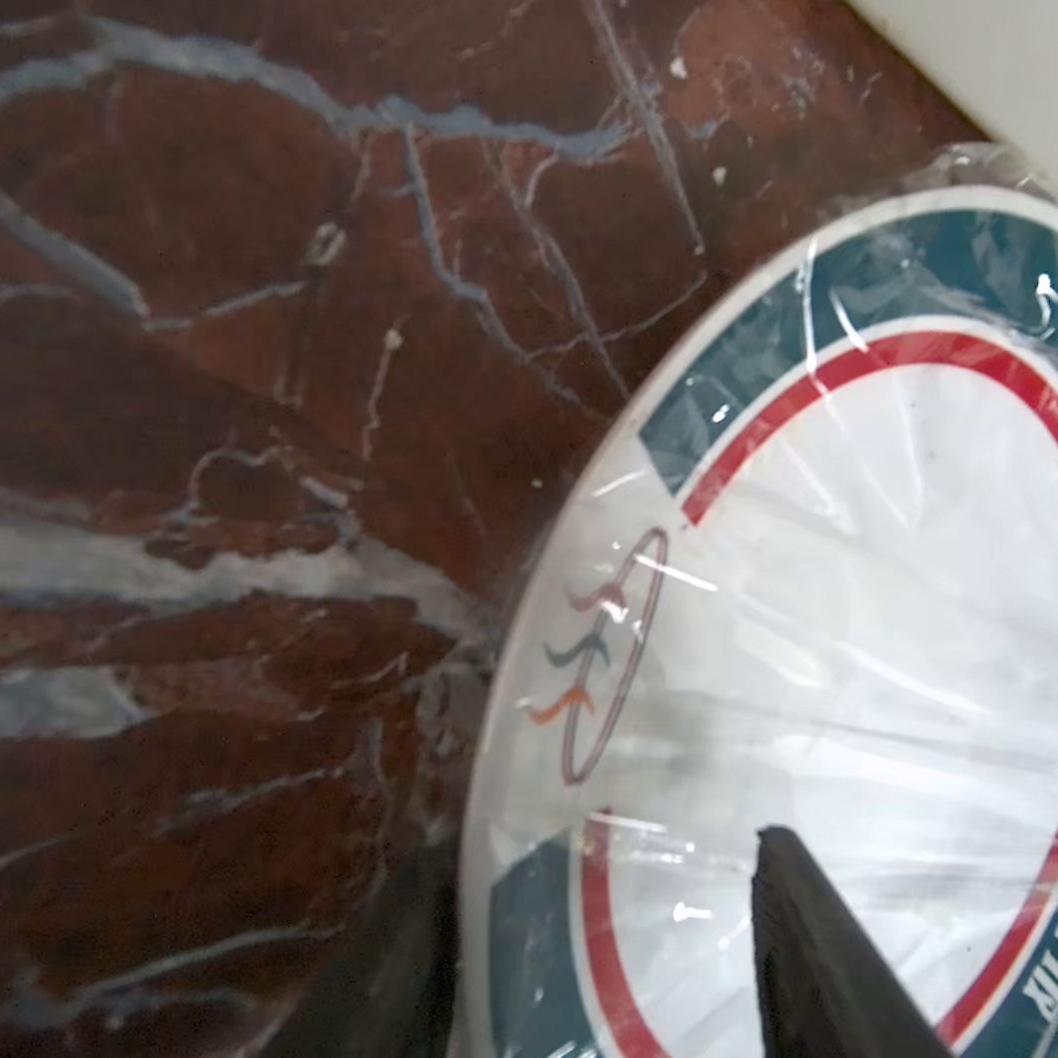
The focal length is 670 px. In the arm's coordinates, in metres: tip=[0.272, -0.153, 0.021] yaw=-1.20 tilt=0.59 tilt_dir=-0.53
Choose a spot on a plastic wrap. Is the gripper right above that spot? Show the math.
Plastic wrap: pixel (882, 548)
Spot straight below the gripper: (591, 851)
Error right in the picture ≈ 0.058 m
Error up in the picture ≈ 0.036 m
Picture right, in the arm's axes = (cos(yaw), sin(yaw)) = (cos(-1.20), sin(-1.20)) = (0.362, -0.932)
Picture up, in the arm's axes = (-sin(yaw), cos(yaw)) = (0.932, 0.362)
Move = error right × picture right + error up × picture up = 0.058 × (0.362, -0.932) + 0.036 × (0.932, 0.362) = (0.055, -0.041) m
Goal = tip + move = (0.272, -0.153) + (0.055, -0.041) = (0.327, -0.194) m
Distance to move = √(0.055² + (-0.041)²) = 0.069 m
Lined up (within 0.02 m)? 0.069 ≥ 0.02, so no
